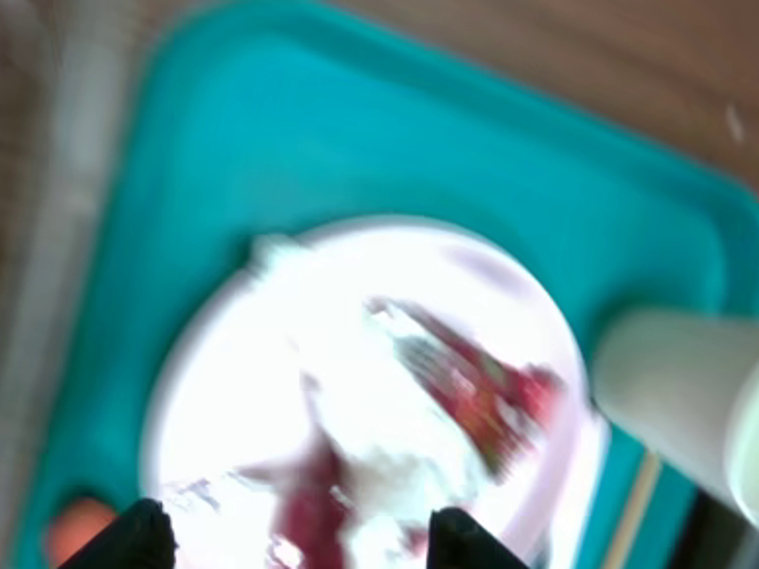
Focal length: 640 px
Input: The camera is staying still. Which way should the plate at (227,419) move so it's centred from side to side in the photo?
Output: right
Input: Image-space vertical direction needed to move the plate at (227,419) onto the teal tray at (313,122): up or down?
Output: up
